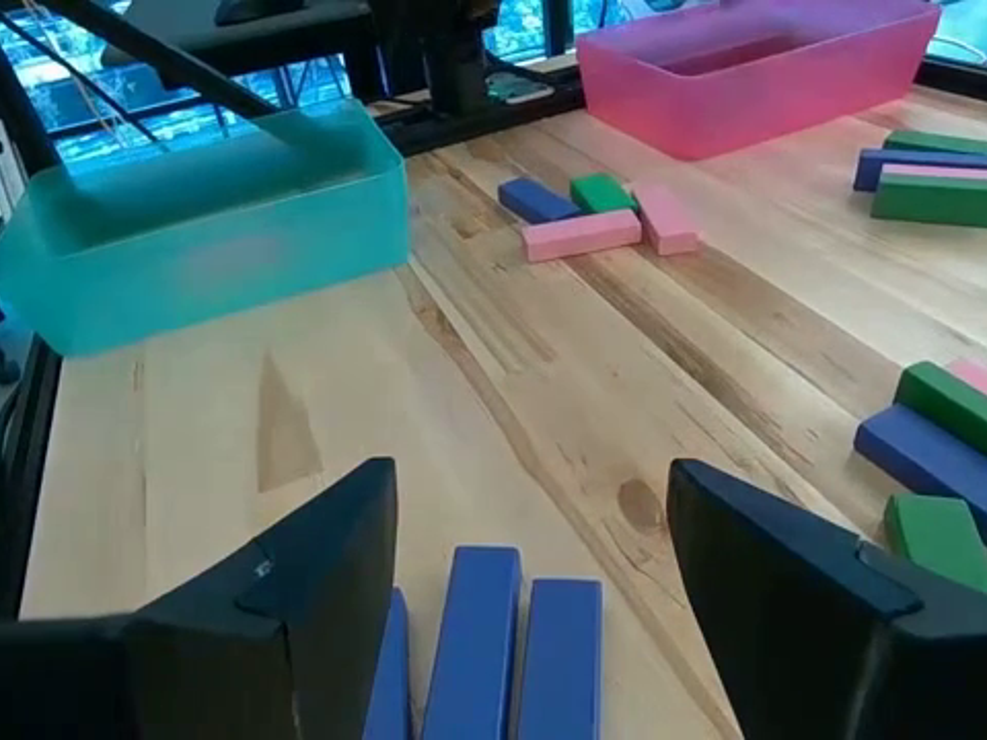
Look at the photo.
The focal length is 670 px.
[request] To remove the green block near (969, 414) from the shot by discarding one half, left or right, which half goes?
[reply] Right.
[request] With pixel x growing to the right, is the x of the pink block near (593, 233) minus the x of the green block near (969, 414) positive or negative?
[reply] Negative.
[request] If I draw an arrow from the pink block near (593, 233) to the gripper, does it point right or left?
[reply] Left.
